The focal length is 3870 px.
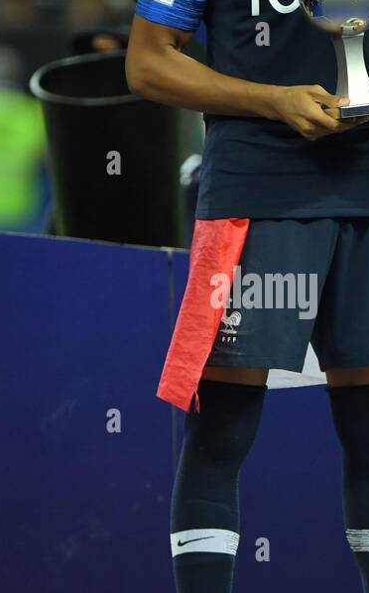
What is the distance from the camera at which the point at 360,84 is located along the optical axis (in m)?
6.02

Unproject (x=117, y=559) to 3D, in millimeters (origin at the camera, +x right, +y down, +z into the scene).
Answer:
(-136, 535, 7854)

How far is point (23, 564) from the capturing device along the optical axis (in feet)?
25.6

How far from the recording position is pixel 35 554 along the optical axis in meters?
7.82

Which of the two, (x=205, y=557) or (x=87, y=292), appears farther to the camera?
(x=87, y=292)

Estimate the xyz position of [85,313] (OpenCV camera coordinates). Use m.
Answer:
(-0.20, 0.04, 7.83)

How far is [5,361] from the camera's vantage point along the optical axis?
7801 mm

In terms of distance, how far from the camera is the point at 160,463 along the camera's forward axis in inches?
310

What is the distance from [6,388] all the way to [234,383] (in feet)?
5.52

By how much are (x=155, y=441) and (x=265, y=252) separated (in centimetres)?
180

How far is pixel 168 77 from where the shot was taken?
6.17 m

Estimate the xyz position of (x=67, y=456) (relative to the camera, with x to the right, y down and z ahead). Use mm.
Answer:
(-236, 324, 7828)

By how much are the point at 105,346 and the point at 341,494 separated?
1.91 feet

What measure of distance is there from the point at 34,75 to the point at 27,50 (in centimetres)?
183

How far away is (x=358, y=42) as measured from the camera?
238 inches

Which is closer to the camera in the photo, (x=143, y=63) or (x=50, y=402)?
(x=143, y=63)

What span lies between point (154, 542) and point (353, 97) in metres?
2.09

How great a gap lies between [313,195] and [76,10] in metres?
5.23

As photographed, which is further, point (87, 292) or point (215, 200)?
point (87, 292)

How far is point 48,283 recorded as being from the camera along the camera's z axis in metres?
7.81

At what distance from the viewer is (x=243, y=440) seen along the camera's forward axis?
20.4 ft
